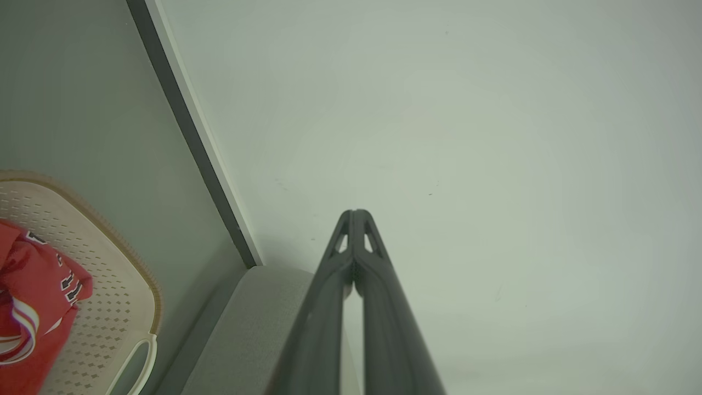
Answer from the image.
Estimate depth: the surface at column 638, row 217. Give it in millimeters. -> Maybe 575 millimeters.
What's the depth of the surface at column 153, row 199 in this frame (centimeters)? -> It's 57.0 centimeters away.
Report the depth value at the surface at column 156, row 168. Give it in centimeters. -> 57.9 centimeters from the camera.
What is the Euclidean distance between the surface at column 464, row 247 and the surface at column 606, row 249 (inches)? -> I'd say 13.8 inches.
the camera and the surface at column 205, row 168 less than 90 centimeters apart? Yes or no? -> yes
